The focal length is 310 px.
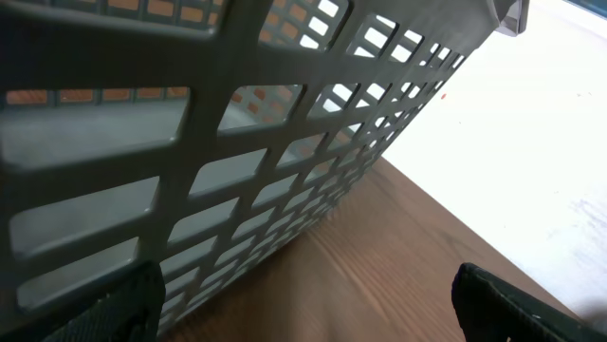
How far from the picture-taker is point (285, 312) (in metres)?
0.28

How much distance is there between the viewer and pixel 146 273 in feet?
0.29

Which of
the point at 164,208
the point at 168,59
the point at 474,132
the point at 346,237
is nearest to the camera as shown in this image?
the point at 168,59

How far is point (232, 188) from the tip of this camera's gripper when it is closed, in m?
0.04

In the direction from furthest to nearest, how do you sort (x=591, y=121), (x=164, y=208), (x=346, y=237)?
(x=591, y=121), (x=346, y=237), (x=164, y=208)

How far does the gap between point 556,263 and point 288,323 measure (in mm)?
532

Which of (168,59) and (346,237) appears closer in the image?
(168,59)

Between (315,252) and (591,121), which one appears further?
(591,121)

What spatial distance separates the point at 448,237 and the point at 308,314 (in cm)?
33.6

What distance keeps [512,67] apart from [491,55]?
0.04m

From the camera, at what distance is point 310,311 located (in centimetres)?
29.2

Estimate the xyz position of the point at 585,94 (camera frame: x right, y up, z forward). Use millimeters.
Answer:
(432, 119, 470)

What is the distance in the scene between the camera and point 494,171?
1.850 feet

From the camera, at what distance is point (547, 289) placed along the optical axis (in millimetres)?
554

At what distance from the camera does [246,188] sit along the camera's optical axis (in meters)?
0.12

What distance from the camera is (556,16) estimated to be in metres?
0.47

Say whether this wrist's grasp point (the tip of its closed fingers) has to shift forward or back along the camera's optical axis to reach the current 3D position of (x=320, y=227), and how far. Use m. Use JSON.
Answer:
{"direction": "forward", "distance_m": 0.294}

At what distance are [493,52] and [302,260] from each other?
485 mm

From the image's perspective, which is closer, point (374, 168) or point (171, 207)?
point (171, 207)

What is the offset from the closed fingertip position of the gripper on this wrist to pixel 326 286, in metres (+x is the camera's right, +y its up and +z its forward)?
(0.023, -0.087, 0.229)

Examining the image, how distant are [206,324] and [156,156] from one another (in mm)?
212

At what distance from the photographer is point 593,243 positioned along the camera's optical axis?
1.659 ft

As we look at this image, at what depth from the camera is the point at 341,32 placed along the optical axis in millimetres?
94

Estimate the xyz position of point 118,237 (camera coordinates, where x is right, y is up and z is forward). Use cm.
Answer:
(-5.0, -1.7, 8.1)

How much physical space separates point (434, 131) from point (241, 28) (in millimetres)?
608

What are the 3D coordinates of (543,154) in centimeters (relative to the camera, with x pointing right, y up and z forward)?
(40.4, 2.9, 51.8)

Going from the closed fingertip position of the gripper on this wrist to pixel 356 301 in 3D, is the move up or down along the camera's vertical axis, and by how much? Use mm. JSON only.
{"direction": "down", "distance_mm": 104}
